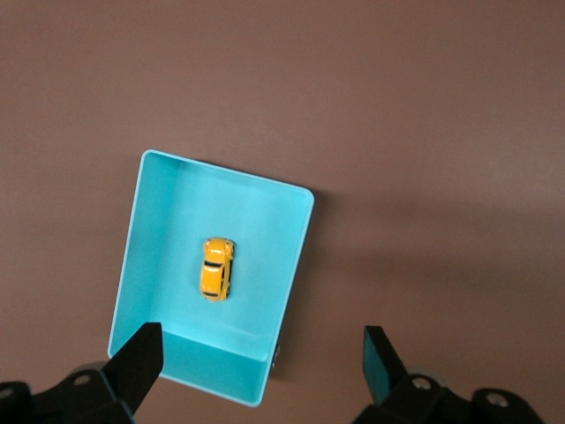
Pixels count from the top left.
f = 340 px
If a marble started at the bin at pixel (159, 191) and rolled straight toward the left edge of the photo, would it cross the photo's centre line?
no
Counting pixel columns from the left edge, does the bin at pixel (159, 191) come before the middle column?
yes
